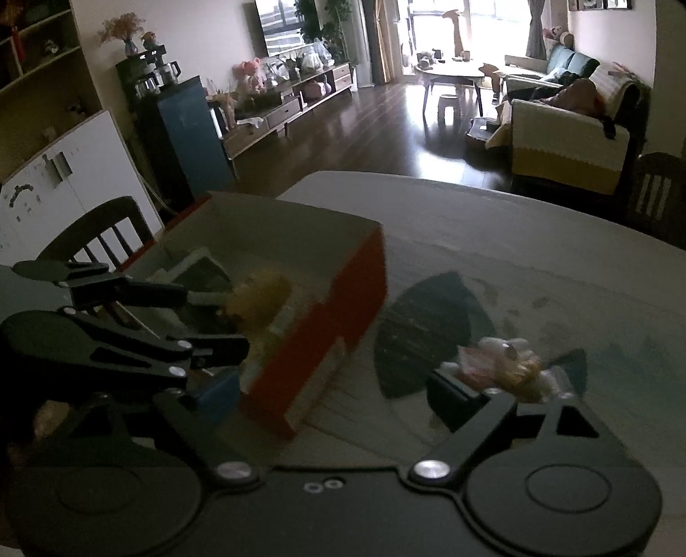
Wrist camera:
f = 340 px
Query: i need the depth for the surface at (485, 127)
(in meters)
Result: 2.3 metres
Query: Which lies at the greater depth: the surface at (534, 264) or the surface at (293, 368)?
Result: the surface at (534, 264)
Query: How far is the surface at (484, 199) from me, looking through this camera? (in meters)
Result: 0.5 metres
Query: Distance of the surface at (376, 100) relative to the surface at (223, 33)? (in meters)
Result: 2.0 metres
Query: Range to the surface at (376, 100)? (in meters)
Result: 3.6 metres
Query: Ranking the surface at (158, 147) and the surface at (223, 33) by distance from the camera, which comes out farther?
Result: the surface at (223, 33)
